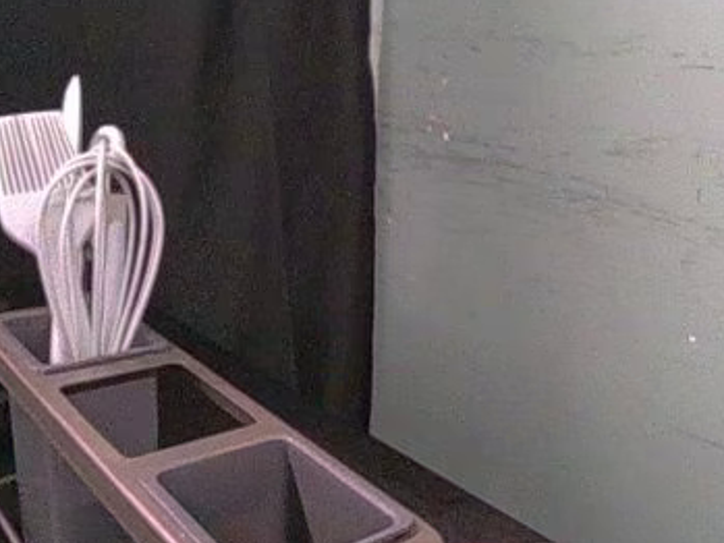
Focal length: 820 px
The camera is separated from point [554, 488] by 86.3 centimetres.
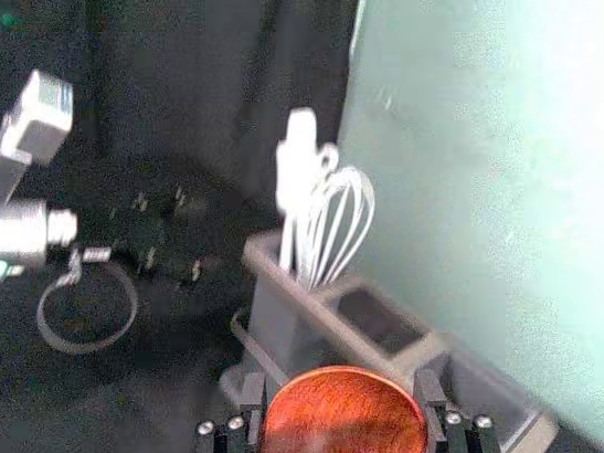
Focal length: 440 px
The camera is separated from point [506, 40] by 69.2 centimetres.
